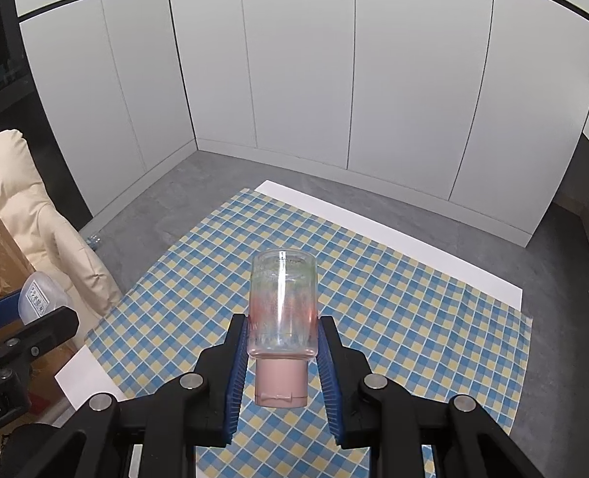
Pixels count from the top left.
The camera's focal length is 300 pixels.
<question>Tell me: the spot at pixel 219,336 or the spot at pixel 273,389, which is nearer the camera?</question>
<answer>The spot at pixel 273,389</answer>
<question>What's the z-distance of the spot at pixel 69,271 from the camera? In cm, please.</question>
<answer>42.7 cm</answer>
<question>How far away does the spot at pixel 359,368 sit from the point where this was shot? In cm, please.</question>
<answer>8.4 cm</answer>
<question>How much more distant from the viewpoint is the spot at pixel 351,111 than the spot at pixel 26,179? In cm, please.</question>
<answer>62.9 cm</answer>
